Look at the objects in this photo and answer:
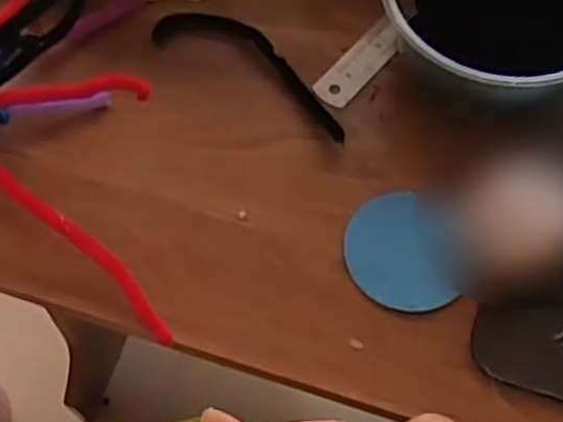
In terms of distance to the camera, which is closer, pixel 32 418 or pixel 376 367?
pixel 376 367

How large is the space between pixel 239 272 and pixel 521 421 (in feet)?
0.442

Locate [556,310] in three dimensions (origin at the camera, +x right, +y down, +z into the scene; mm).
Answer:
(121, 44, 332)

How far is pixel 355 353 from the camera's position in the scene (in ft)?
1.061

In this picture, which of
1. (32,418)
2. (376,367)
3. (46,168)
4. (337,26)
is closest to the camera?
(376,367)

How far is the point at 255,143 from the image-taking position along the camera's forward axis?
36.6 cm

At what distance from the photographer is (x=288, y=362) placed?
0.318 meters

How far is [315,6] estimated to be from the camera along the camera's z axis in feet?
1.328

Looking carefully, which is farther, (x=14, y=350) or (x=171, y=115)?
(x=14, y=350)

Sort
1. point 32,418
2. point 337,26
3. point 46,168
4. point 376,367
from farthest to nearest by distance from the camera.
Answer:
point 32,418 → point 337,26 → point 46,168 → point 376,367

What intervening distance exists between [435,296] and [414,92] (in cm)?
11.0

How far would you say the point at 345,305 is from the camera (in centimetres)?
33.2

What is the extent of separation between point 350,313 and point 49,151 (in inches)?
6.46

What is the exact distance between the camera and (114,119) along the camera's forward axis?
1.215ft

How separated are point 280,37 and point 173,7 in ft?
0.191

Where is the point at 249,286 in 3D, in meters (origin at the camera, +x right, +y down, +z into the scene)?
(-0.014, 0.034, 0.332)

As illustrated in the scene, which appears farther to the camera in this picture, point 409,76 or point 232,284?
point 409,76

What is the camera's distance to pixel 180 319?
0.323 metres

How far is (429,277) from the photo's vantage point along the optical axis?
33.6 cm

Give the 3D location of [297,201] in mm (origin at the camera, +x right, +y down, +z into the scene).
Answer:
(7, -4, 354)

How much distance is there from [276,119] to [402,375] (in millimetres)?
137

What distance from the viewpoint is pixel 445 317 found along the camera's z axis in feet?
1.087

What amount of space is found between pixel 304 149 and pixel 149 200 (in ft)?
0.258
